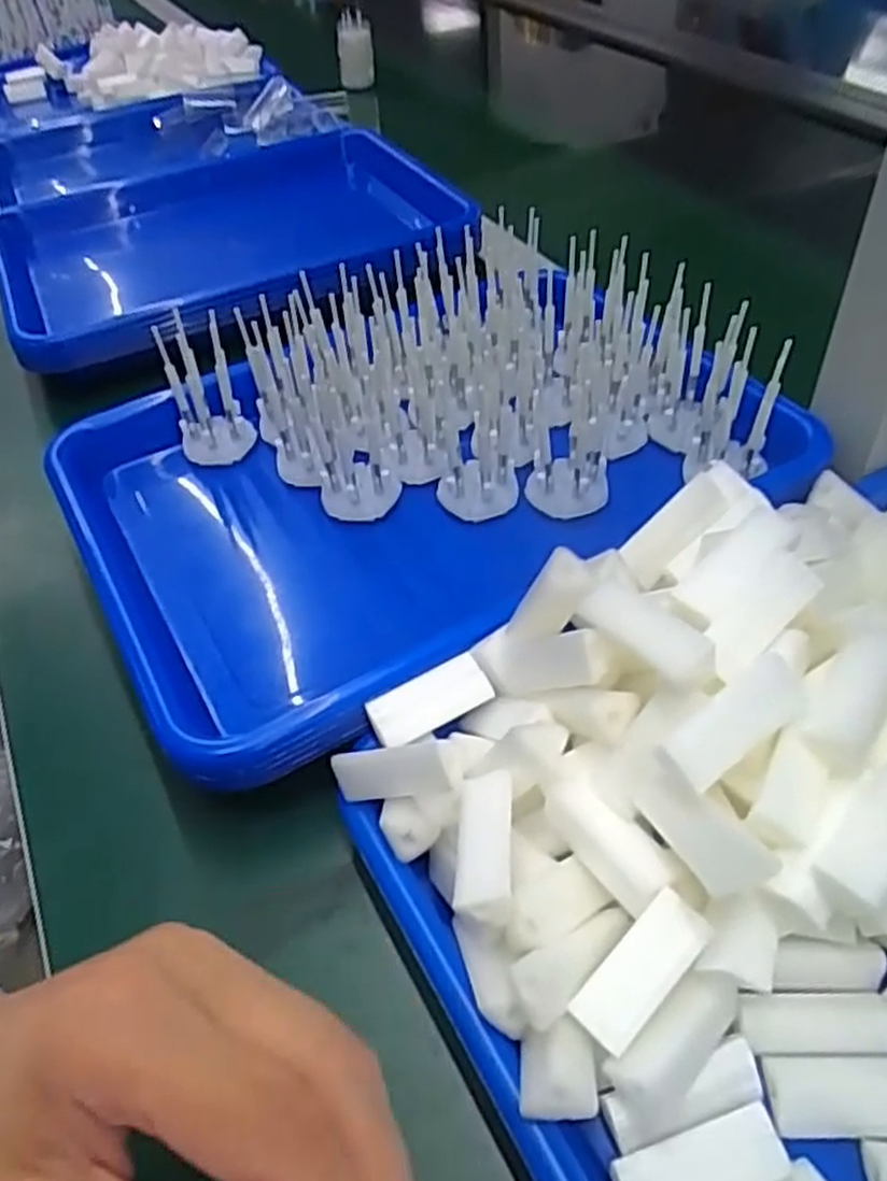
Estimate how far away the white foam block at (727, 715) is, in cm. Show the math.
Opposite edges: (681, 770), (795, 673)
True size: about 4.3 cm
Size in pixels = sqrt((795 - 681)^2 + (770 - 673)^2) = 150 px
Focal length: about 840 px
Depth = focal length * true size / size in pixels = 840 * 4.3 / 150 = 24.1 cm
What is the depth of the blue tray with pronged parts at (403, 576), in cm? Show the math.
Opposite edges: (135, 698), (791, 343)
True size: about 37.1 cm
Size in pixels = sqrt((791 - 135)^2 + (698 - 343)^2) = 746 px
Depth = focal length * true size / size in pixels = 840 * 37.1 / 746 = 41.8 cm
